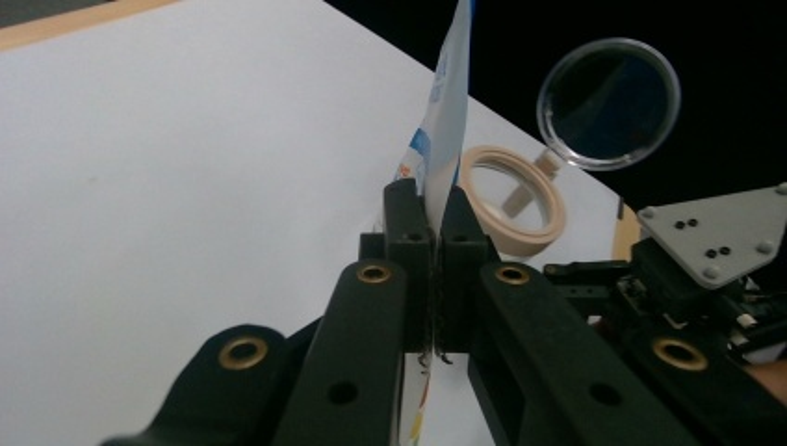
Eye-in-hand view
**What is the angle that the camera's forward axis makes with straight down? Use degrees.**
42

